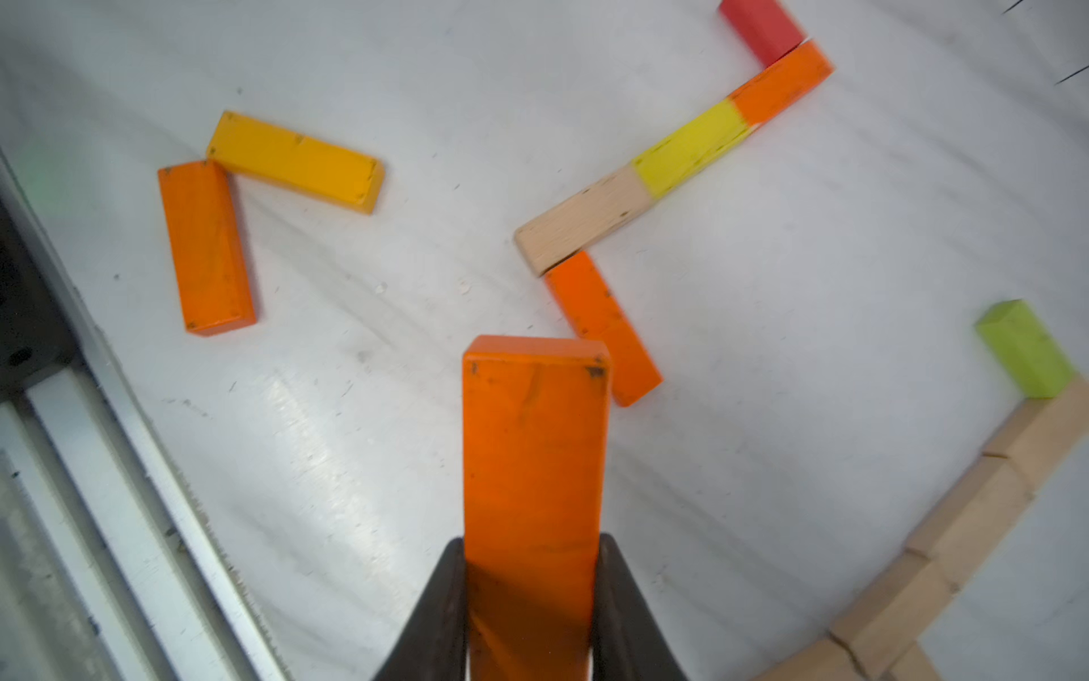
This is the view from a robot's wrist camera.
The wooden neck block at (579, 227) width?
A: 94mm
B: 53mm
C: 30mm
C: 30mm
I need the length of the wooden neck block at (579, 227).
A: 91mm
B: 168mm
A: 91mm
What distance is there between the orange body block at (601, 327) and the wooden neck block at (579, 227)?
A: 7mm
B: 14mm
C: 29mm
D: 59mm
D: 59mm
